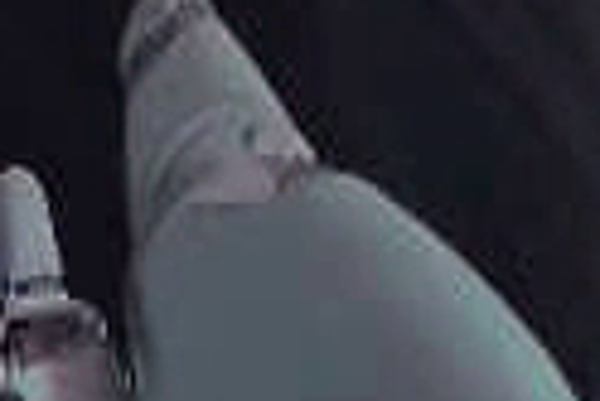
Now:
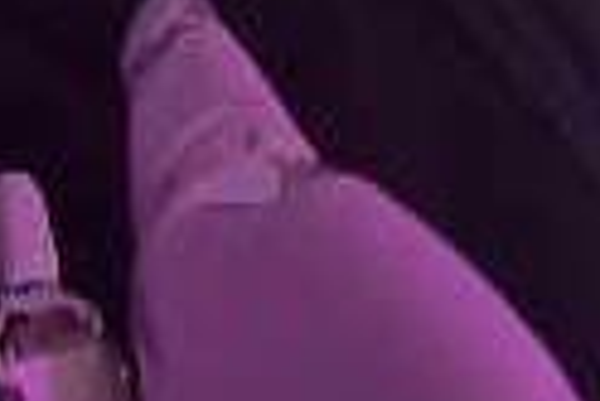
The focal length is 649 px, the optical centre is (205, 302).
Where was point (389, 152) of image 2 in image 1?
[356, 112]
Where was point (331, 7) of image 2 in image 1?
out of view
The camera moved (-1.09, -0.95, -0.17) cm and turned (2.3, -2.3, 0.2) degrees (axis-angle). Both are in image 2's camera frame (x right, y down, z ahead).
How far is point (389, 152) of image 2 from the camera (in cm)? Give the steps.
Same point in image 1: (356, 112)
Lens distortion: too large to triangulate
Depth: about 79.1 cm
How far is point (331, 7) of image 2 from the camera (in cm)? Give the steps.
Same point in image 1: out of view, so can't triangulate
Depth: about 81.3 cm
